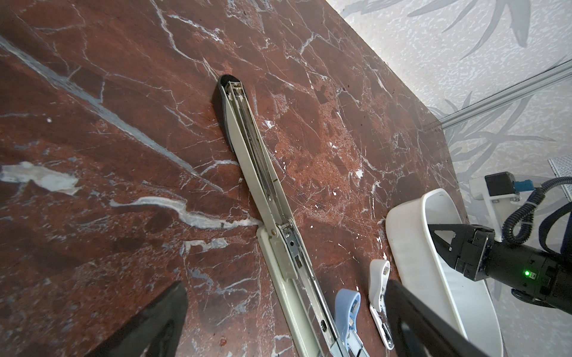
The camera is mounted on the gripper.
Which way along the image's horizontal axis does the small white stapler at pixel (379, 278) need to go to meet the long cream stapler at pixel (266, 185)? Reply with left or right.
left

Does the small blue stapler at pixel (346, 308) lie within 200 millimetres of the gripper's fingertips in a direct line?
yes

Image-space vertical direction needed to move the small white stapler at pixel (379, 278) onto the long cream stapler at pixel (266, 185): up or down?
up

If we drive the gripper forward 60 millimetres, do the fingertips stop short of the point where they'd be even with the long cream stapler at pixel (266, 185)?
yes

